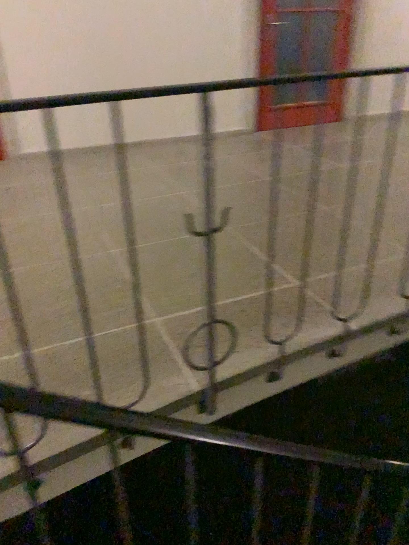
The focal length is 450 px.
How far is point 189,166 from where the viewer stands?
11.7 feet

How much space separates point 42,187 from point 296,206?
1.95 meters

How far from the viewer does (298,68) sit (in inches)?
169

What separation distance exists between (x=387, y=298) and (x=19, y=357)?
4.84ft

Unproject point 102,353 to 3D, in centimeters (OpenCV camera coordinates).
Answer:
(-36, 31, 159)

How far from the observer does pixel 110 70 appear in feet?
12.5

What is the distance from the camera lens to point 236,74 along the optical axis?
412cm

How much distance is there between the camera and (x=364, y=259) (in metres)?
2.18

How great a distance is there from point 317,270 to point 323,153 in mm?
2047

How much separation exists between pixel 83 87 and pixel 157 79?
25.8 inches

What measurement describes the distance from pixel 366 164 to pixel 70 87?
2512 mm

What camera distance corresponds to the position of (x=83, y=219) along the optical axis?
2740mm

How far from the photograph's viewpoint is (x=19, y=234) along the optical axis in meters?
2.66

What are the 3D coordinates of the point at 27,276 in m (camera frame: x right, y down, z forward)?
(-0.85, 0.05, 2.18)

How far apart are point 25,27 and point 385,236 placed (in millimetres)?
3135

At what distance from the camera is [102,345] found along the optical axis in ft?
5.35

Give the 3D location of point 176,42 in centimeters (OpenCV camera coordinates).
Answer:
(-24, -198, 398)

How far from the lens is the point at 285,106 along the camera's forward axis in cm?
455
